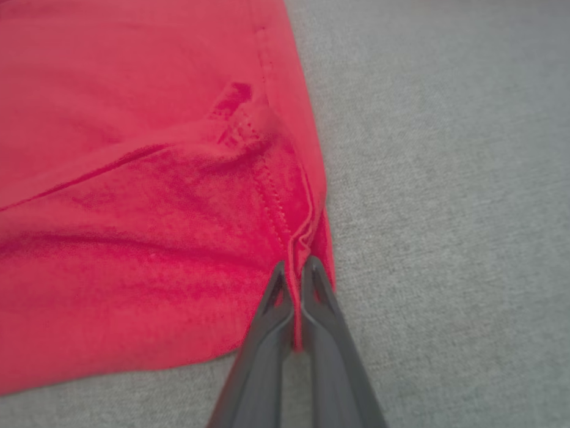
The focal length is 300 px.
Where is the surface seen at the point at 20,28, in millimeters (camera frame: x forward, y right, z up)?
(176, -149, 105)

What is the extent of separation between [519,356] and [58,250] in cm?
15.8

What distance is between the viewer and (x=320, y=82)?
0.437 feet

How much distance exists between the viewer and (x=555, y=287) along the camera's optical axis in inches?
3.46

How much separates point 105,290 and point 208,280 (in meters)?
0.04

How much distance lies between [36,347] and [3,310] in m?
0.02

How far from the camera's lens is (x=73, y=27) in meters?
0.17

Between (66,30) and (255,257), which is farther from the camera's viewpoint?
(66,30)

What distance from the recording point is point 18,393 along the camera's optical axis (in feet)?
0.33

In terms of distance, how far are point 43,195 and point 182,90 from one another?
2.73 inches

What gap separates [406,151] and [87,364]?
0.442 feet

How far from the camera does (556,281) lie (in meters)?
0.09

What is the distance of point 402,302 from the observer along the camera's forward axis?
0.09 meters

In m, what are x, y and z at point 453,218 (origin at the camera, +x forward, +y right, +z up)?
(0.100, 0.057, -0.002)

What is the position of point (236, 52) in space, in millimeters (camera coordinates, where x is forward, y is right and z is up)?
(142, -22, 72)

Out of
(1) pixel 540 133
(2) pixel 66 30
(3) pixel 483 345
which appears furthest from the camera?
(2) pixel 66 30

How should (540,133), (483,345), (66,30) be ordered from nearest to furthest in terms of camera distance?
(483,345) < (540,133) < (66,30)

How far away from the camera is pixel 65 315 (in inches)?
4.11

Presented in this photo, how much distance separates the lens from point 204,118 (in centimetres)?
12.3

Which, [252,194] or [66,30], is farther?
[66,30]

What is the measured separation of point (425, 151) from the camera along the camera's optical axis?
111mm

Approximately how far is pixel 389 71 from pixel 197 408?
147mm
